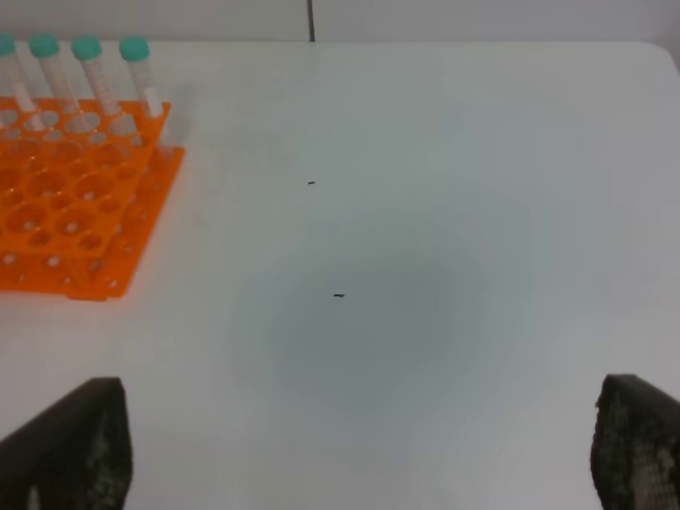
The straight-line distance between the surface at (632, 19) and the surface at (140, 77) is 48.4 centimetres.
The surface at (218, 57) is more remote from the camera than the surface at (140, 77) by 17.8 centimetres.
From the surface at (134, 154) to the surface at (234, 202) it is 8.7 centimetres.
